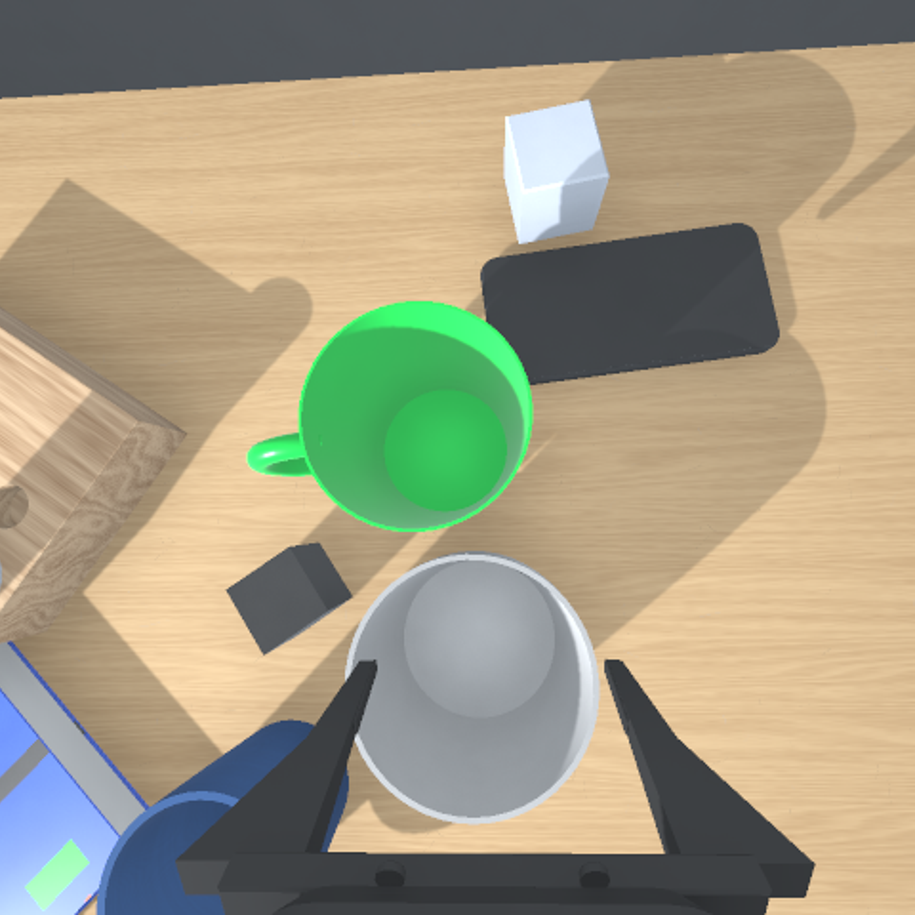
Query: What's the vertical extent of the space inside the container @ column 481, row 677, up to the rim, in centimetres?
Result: 7
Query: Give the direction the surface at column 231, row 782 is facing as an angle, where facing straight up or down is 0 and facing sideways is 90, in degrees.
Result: 86
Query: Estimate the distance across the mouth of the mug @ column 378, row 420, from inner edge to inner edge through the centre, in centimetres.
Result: 8
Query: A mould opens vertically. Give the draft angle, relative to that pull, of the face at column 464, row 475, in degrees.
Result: 90
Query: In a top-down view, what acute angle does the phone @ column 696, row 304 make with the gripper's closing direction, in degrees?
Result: 7
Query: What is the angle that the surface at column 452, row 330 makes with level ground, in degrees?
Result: 87
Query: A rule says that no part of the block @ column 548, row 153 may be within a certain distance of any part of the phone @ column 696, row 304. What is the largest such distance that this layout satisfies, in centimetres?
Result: 1
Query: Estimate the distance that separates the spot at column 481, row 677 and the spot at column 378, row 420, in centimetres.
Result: 15
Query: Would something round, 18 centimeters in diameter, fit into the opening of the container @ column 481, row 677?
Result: nope
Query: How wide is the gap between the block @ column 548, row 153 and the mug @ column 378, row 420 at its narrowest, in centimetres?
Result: 9
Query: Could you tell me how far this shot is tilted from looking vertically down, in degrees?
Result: 9
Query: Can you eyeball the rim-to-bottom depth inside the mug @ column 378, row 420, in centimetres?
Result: 9
